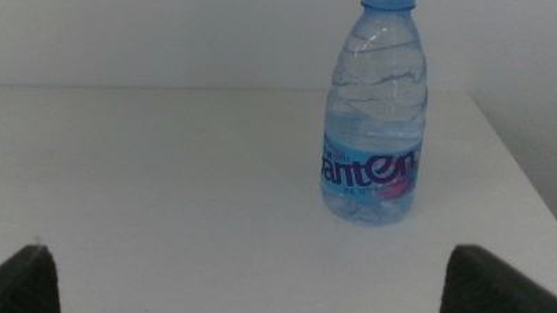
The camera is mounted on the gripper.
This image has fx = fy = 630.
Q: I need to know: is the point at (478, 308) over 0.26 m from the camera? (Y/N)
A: N
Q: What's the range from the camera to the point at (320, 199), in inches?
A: 19.1 in
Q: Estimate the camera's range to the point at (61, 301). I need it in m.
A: 0.373 m
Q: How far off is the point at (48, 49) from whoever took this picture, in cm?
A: 62.0 cm
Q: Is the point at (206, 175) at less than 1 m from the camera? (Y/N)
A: Y
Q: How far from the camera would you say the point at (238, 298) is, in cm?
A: 38.8 cm
